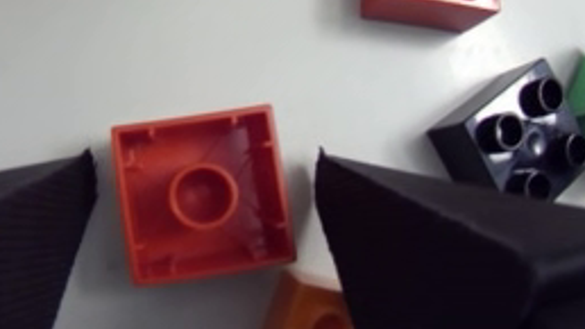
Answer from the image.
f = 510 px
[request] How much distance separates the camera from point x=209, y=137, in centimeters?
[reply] 10 centimeters.
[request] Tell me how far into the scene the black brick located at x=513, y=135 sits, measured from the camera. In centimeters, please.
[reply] 11 centimeters.
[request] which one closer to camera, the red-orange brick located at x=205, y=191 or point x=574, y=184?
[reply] The red-orange brick located at x=205, y=191.
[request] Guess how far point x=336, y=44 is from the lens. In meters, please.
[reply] 0.13 meters.
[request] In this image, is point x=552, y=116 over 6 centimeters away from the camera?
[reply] Yes.
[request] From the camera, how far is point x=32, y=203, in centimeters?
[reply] 7 centimeters.
